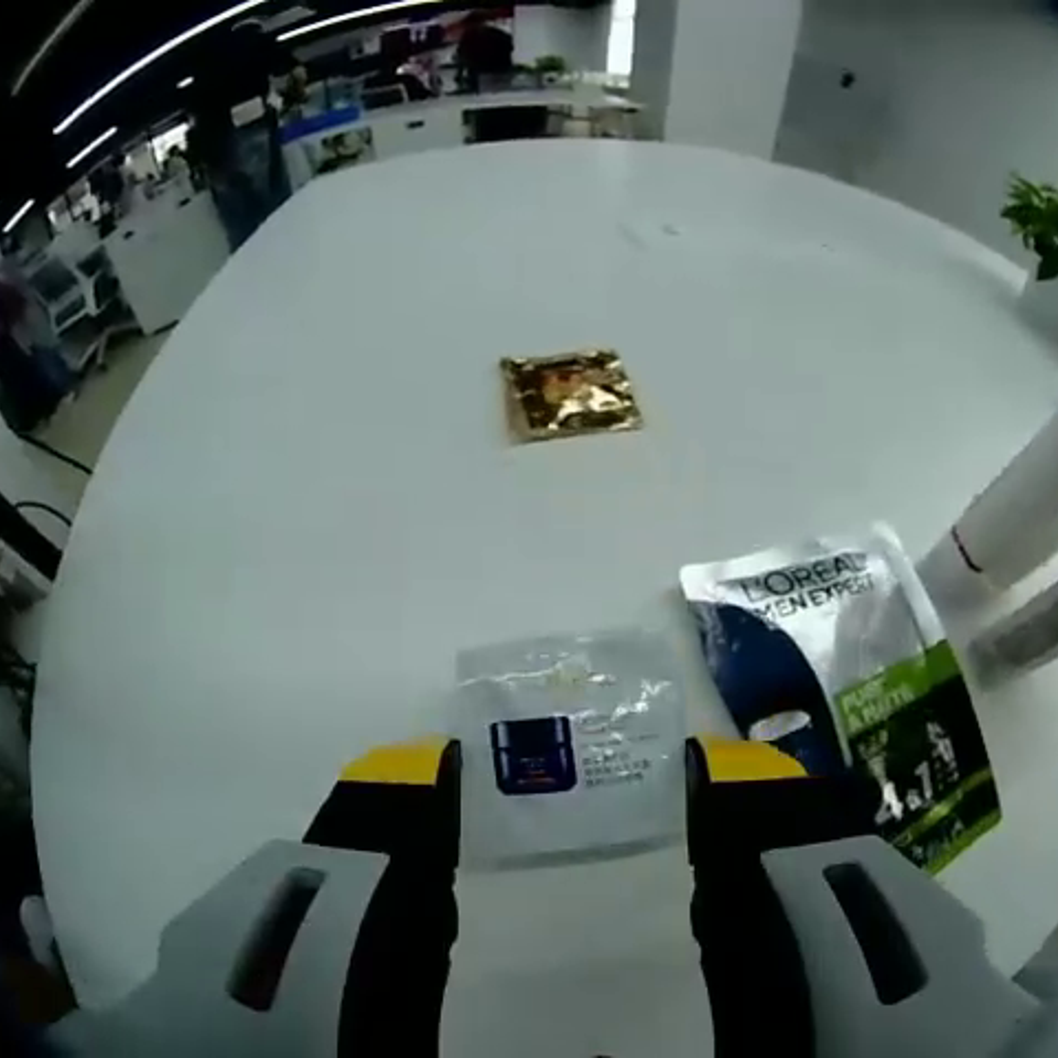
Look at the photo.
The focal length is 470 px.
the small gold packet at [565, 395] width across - 6 cm
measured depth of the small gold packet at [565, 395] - 22 cm
